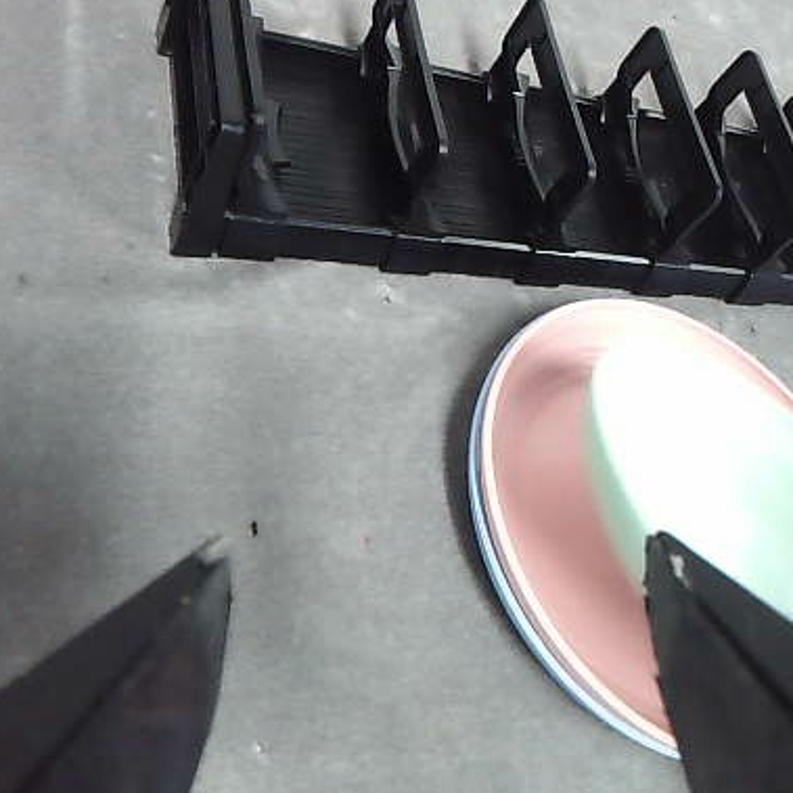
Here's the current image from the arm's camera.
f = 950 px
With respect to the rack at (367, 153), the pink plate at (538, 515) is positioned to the right in the frame.
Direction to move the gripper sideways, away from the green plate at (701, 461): left.
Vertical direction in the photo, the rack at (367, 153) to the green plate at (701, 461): down.
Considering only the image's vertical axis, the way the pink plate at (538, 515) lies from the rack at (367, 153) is down.
